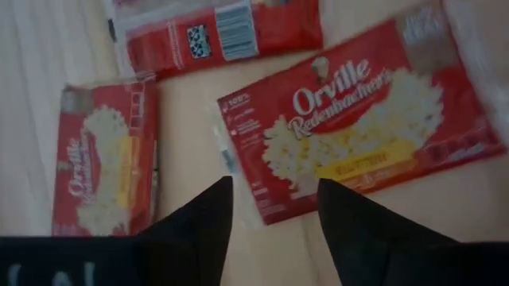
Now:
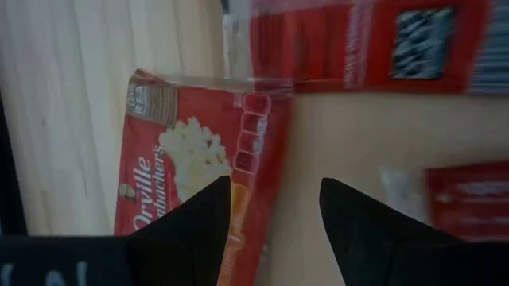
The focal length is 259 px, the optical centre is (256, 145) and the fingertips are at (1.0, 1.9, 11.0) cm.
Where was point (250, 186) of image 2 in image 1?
[140, 135]
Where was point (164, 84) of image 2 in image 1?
[85, 90]
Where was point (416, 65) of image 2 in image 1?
[200, 50]
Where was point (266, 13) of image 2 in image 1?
[132, 39]
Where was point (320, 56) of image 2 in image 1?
[161, 55]
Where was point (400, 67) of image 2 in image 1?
[195, 53]
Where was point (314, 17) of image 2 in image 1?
[153, 36]
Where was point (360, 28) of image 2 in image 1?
[174, 37]
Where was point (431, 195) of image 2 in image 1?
[221, 110]
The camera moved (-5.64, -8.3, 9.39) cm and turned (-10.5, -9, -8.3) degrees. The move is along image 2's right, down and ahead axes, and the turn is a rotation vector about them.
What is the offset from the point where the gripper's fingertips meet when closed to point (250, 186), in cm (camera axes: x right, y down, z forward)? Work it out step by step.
Same point in image 1: (140, 135)
Lens distortion: small
Without the rotation = (140, 135) rotated by (10.5, 9, 8.3) degrees = (189, 75)
Parallax in y = 75 - 186 = -111 px
Pixels from centre = 75 - 145 = -70 px
Depth = (focal length * move down - pixels from centre * move ahead) / parallax = (259 * (-8.3) - (-70) * 9.39) / (-111) = (-2149.7 - (-657.3)) / (-111) = -1492.4 / (-111) = 13.4 cm
Right of the camera = (x - centre x) * depth / focal length = (250 - 256) * 13.4 / 259 = -0.3 cm
Down from the camera = (y - centre y) * depth / focal length = (186 - 145) * 13.4 / 259 = 2.1 cm
From the fingertips = (right, down, depth) - fingertips = (-0.3, 2.1, 13.4) - (1.0, 1.9, 11.0) = (-1.3, 0.2, 2.4) cm
Is that point where the fingertips would close? no
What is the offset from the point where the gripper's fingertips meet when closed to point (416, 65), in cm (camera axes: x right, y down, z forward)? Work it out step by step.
Same point in image 1: (200, 50)
Lens distortion: small
Without the rotation = (200, 50) rotated by (10.5, 9, 8.3) degrees = (257, -11)
Parallax in x = 257 - 416 = -159 px
Pixels from centre = 257 - 256 = 1 px
Depth = (focal length * move right - pixels from centre * move ahead) / parallax = (259 * (-5.64) - 1 * 9.39) / (-159) = (-1460.76 - 9.39) / (-159) = -1470.15 / (-159) = 9.2 cm
Right of the camera = (x - centre x) * depth / focal length = (416 - 256) * 9.2 / 259 = 5.7 cm
Down from the camera = (y - centre y) * depth / focal length = (65 - 145) * 9.2 / 259 = -2.8 cm
From the fingertips = (right, down, depth) - fingertips = (5.7, -2.8, 9.2) - (1.0, 1.9, 11.0) = (4.7, -4.7, -1.8) cm
Is that point where the fingertips would close? no
